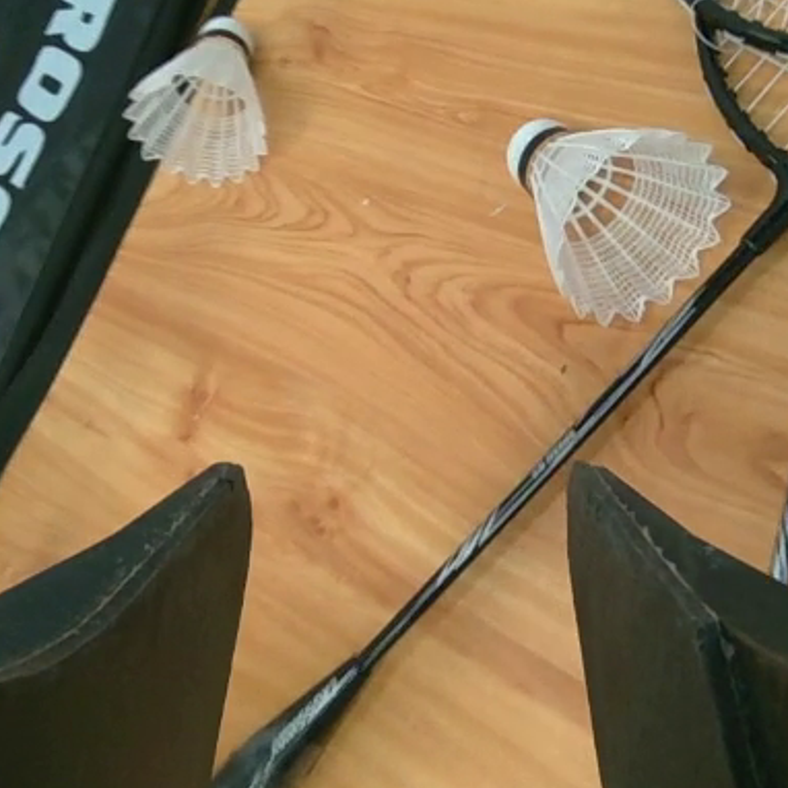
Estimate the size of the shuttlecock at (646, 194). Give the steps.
Real span: about 5.8 cm
Opposite edges: (541, 237), (719, 166)
Span in pixels = sqrt((719 - 541)^2 + (237 - 166)^2) = 192 px
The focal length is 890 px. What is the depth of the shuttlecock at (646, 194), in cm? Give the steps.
Depth = focal length * real span / span in pixels = 890 * 5.8 / 192 = 26.9 cm
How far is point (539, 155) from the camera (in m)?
0.298
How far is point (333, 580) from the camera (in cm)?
33.2
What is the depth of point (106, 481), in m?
0.409
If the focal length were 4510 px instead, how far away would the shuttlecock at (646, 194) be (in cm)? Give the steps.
Depth = focal length * real span / span in pixels = 4510 * 5.8 / 192 = 136.2 cm
